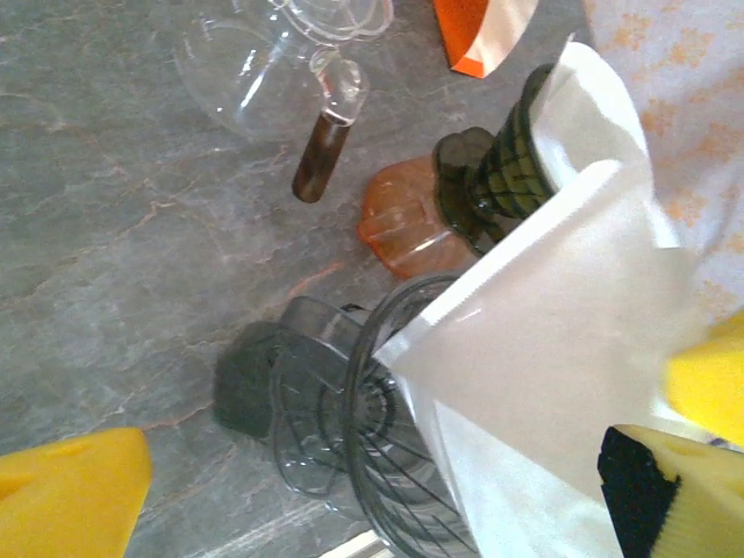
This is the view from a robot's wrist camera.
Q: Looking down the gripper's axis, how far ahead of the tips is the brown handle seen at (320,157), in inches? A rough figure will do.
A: 9 in
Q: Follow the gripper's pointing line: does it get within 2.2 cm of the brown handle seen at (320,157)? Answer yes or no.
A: no
